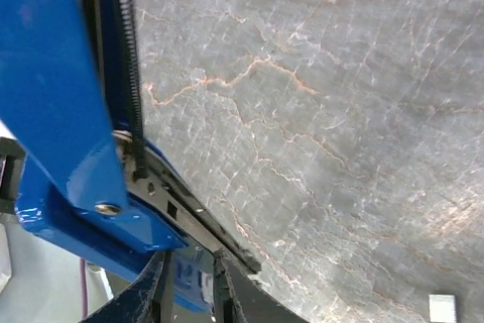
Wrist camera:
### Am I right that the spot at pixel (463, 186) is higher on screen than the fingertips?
yes

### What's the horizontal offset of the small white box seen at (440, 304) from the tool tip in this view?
right 13.7 cm

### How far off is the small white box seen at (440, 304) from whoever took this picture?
21.7 cm

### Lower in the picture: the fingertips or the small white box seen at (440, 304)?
the small white box seen at (440, 304)

